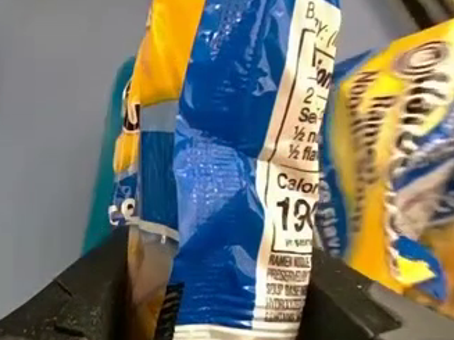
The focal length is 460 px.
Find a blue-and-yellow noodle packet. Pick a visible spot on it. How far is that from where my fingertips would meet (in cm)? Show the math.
Where the fingertips would meet: pixel (210, 250), depth ≈ 10.9 cm
Blue-and-yellow noodle packet: pixel (238, 47), depth ≈ 7.1 cm
Forward = object depth - fingertip depth = 7.1 - 10.9 = -3.8 cm
Right of the fingertips ≈ 0.1 cm
Down from the fingertips ≈ -3.8 cm
Straight-line distance = √(forward² + right² + down²) = √((-3.8)² + 0.1² + (-3.8)²) = 5.4 cm
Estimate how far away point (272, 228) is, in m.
0.07
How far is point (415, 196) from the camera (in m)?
0.17
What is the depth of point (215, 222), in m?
0.07
